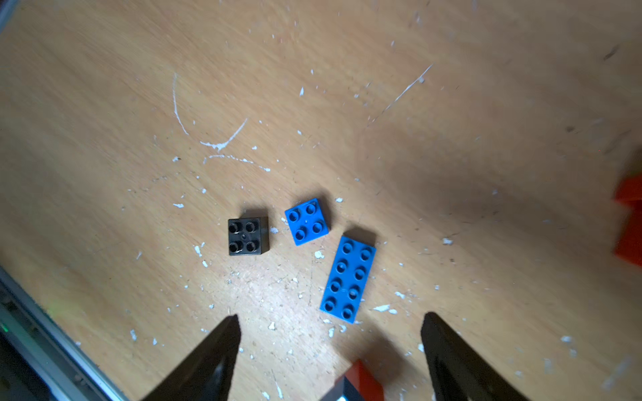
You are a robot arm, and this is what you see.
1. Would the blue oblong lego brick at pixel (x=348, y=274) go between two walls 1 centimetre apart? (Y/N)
N
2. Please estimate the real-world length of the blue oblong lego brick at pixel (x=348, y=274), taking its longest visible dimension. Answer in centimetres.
6.3 centimetres
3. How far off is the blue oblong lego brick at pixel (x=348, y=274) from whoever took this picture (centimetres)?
19.2 centimetres
